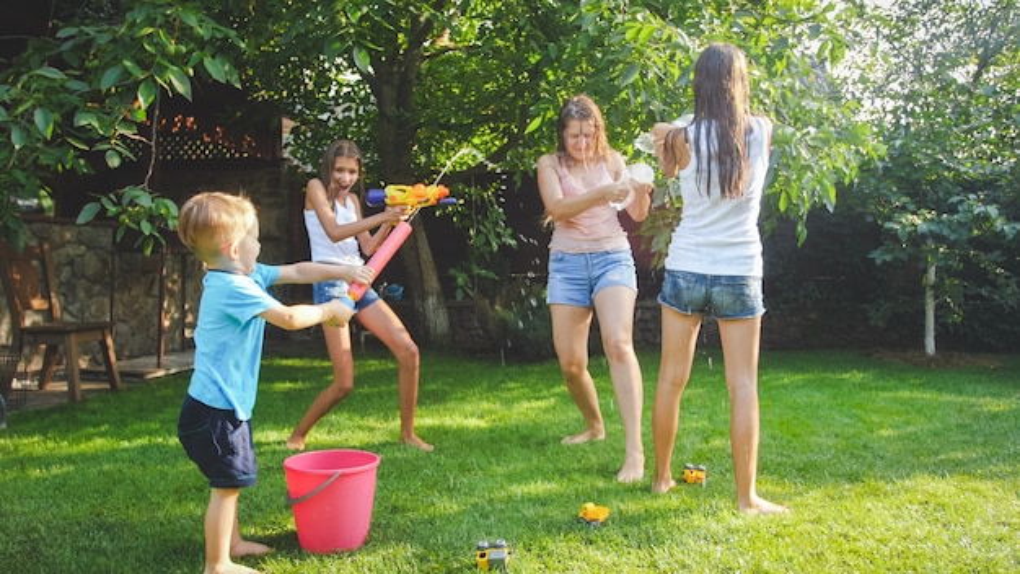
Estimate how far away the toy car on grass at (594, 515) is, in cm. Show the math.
Edge pixels: (579, 510), (608, 519)
True size ~ 9.5 cm
Apparent size = sqrt((608 - 579)**2 + (519 - 510)**2) = 30 px
Focal length ~ 840 px
Distance from the camera = focal length * true size / apparent size = 840 * 9.5 / 30 = 266.0 cm
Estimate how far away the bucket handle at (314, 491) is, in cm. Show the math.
Edge pixels: (287, 500), (341, 475)
True size ~ 17.0 cm
Apparent size = sqrt((341 - 287)**2 + (500 - 475)**2) = 60 px
Distance from the camera = focal length * true size / apparent size = 840 * 17.0 / 60 = 238.0 cm
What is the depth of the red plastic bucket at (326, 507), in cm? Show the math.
Edge pixels: (331, 449), (331, 553)
True size ~ 30.3 cm
Apparent size = 553 - 449 = 104 px
Distance from the camera = focal length * true size / apparent size = 840 * 30.3 / 104 = 244.7 cm
